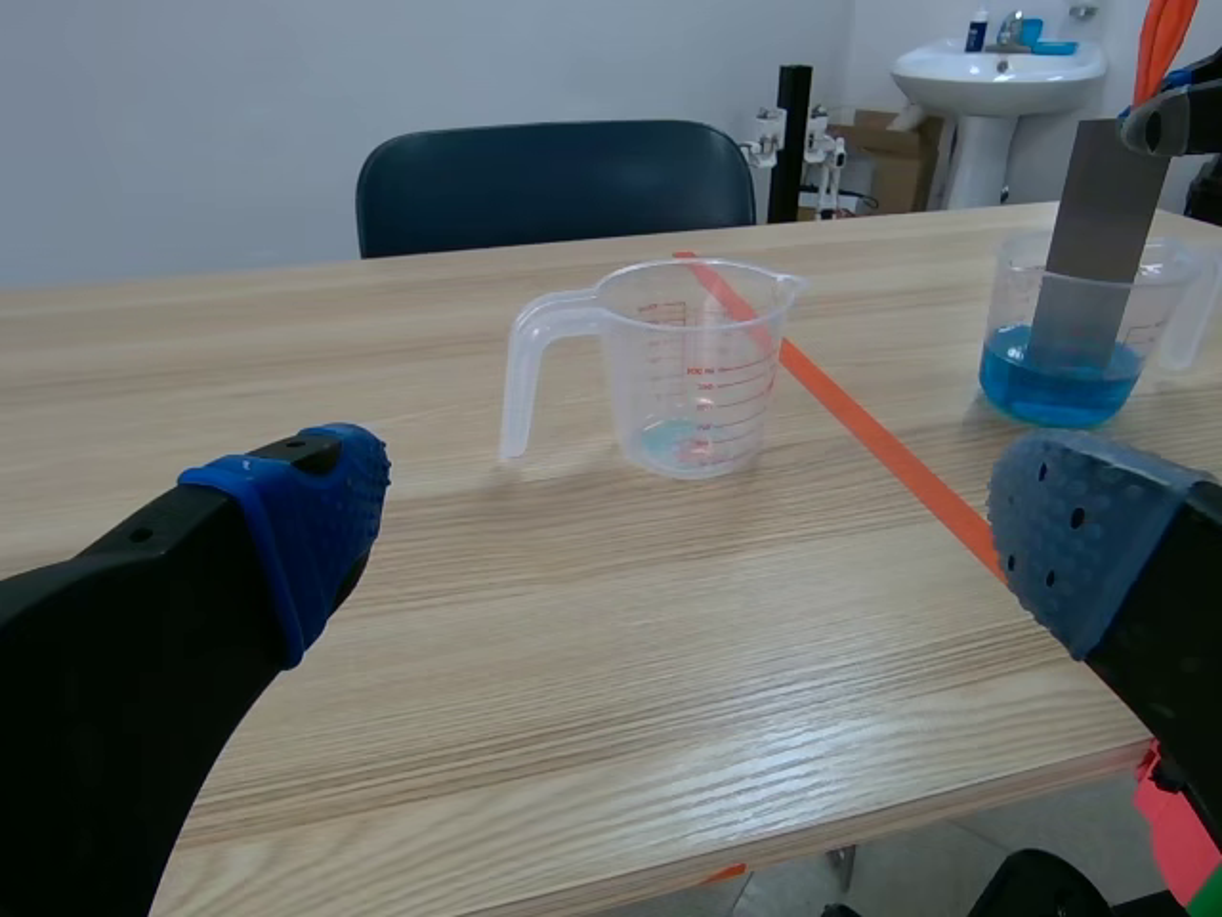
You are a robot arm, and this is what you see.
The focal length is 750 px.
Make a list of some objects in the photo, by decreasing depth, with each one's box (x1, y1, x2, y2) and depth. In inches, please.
- cardboard box: [829, 109, 943, 216], 100.8 in
- silver faucet: [985, 10, 1031, 53], 90.1 in
- white pedestal sink: [892, 40, 1106, 210], 88.5 in
- dark blue chair: [357, 120, 756, 258], 31.4 in
- clear plastic measuring cup: [980, 233, 1218, 428], 15.1 in
- clear plastic measuring cup: [500, 258, 808, 480], 12.7 in

